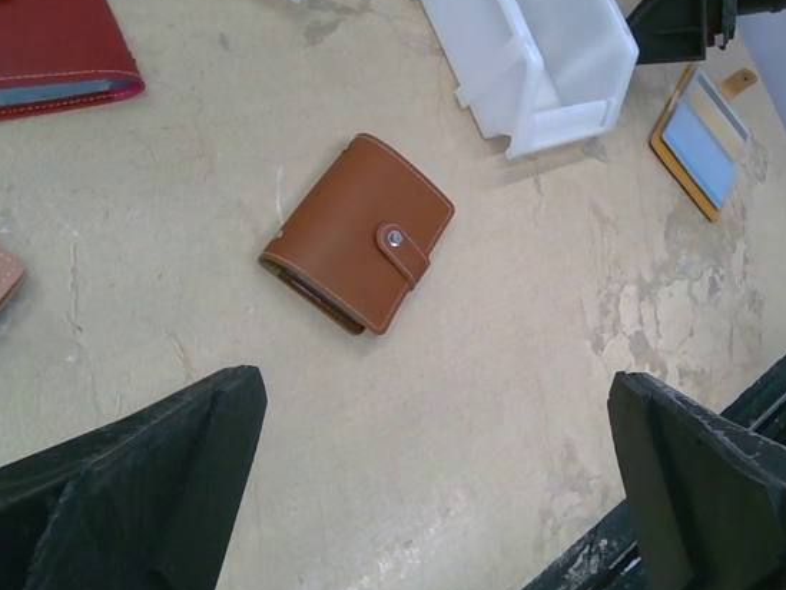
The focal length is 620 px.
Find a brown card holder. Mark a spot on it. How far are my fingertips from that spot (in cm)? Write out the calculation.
Where the fingertips would meet: at (434, 383), depth ≈ 14.8 cm
Brown card holder: at (345, 254), depth ≈ 34.1 cm
Forward = object depth - fingertip depth = 34.1 - 14.8 = 19.3 cm
Right of the fingertips ≈ -6.0 cm
Down from the fingertips ≈ -4.0 cm
Distance = √(forward² + right² + down²) = √(19.3² + (-6.0)² + (-4.0)²) = 20.6 cm
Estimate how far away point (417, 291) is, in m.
0.385
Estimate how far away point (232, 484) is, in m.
0.129
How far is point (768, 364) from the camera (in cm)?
58.0
